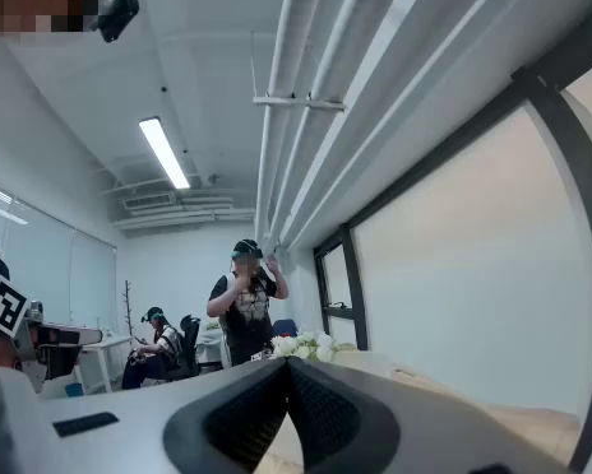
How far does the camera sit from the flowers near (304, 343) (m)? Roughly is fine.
roughly 0.5 m
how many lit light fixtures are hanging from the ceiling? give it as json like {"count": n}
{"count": 1}
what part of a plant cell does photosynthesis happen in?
the chloroplasts
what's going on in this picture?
a wide-angle view from a gripper shows a room with one person standing with their hands raised near their head, another person sitting in the background, and some white flowers just past the gripper.
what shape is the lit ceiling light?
it's a long, thin rectangle.
